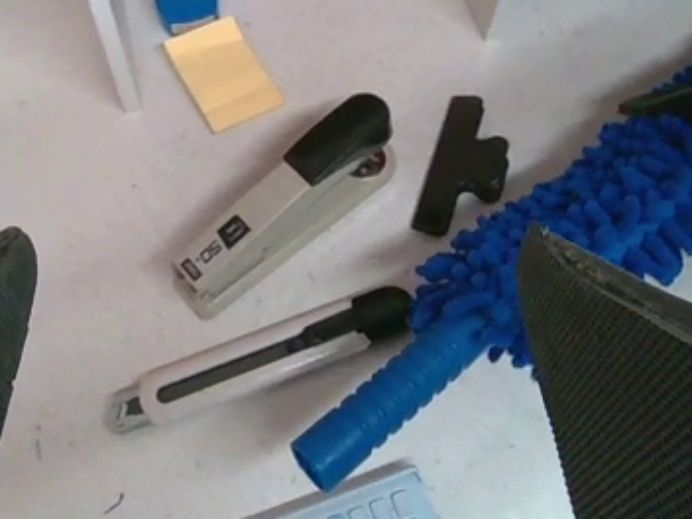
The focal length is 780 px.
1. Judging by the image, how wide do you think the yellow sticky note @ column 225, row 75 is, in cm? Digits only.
4.9
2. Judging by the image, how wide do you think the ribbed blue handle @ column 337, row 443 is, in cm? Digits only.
2.2
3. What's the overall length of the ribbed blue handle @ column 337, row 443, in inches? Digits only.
4.0
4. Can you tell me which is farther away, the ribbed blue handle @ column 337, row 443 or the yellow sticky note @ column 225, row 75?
yellow sticky note
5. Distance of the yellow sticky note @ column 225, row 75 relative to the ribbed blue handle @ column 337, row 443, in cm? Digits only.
25.9
